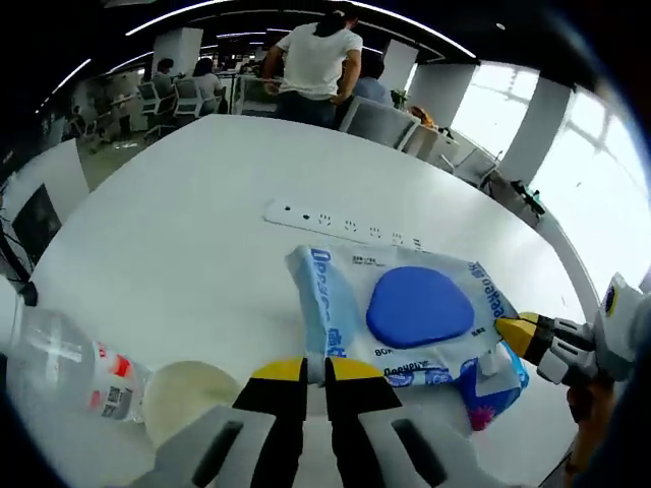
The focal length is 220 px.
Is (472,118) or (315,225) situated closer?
(315,225)

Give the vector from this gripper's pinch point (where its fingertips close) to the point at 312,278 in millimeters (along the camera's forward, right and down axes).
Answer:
(18, -4, -37)

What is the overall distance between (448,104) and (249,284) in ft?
15.390

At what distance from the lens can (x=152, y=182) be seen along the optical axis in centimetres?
26.2

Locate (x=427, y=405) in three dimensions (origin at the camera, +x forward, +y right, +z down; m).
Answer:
(0.145, 0.096, 0.134)

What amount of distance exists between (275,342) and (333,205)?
20.7 cm

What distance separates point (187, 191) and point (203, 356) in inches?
9.41

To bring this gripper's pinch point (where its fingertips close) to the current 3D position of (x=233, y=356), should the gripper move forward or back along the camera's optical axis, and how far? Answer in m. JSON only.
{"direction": "forward", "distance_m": 0.023}

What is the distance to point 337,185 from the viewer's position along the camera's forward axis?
1.127 ft

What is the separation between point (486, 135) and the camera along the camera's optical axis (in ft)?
7.333

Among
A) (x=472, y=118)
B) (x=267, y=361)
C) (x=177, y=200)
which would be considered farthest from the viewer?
(x=472, y=118)

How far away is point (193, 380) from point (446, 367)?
0.608ft

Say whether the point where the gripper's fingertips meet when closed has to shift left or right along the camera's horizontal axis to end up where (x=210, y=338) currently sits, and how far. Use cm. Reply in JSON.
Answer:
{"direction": "left", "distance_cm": 9.1}

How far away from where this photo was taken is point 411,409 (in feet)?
0.186

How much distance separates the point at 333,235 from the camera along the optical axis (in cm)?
26.1

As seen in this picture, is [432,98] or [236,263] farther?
[432,98]

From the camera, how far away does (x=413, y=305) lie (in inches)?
5.49

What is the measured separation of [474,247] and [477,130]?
3.720 metres

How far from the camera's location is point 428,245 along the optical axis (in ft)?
0.969

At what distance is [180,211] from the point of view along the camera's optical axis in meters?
0.233

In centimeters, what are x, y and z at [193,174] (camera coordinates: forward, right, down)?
(29.2, -21.6, -14.0)

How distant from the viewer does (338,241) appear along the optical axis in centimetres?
25.6

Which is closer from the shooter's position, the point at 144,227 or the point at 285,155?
the point at 144,227

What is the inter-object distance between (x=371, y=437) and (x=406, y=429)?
1.3cm

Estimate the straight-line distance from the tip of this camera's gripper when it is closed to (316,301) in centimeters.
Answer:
2.5

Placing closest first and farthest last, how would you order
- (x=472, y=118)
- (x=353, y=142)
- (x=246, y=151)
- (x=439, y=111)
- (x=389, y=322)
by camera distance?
(x=389, y=322), (x=246, y=151), (x=353, y=142), (x=472, y=118), (x=439, y=111)

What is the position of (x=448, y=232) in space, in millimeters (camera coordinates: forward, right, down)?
(338, 225, -46)
